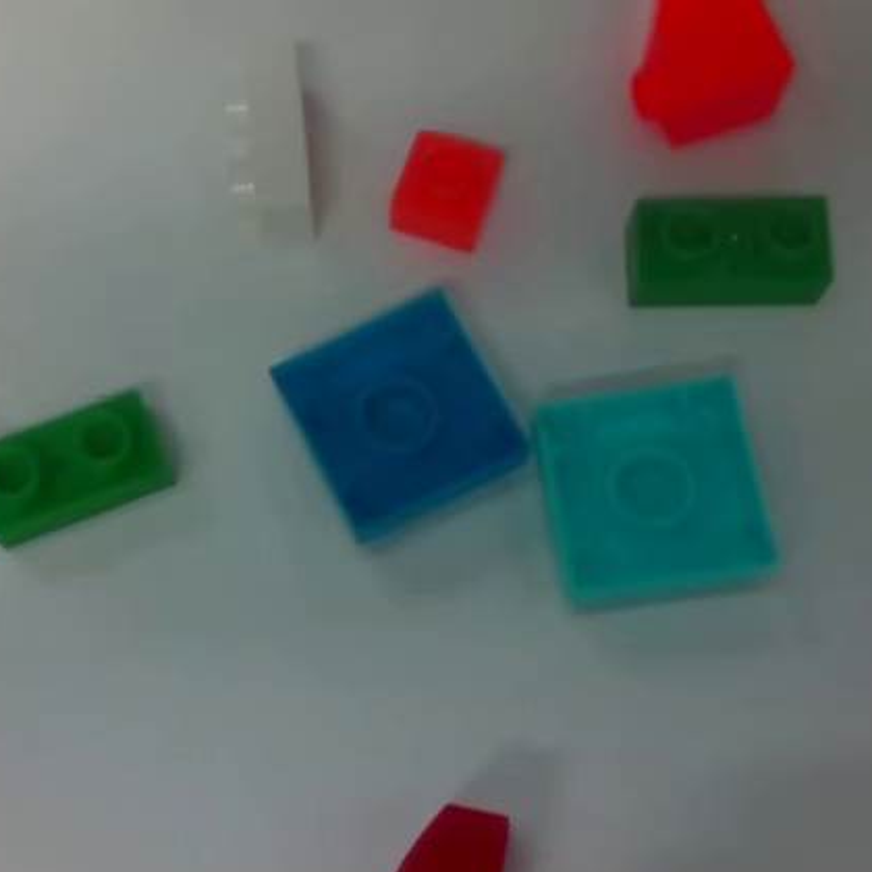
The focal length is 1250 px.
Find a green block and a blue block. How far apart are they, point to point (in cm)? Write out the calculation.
Green block: pixel (52, 476), depth ≈ 20.6 cm
Blue block: pixel (410, 426), depth ≈ 20.5 cm
Offset across the image ≈ 5.9 cm
Depth offset = 20.6 - 20.5 = 0.1 cm
Total distance = √(offset across the image² + depth offset²) = √(5.9² + 0.1²) = 5.9 cm
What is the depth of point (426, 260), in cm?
22.3
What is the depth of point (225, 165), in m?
0.231
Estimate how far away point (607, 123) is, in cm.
22.8
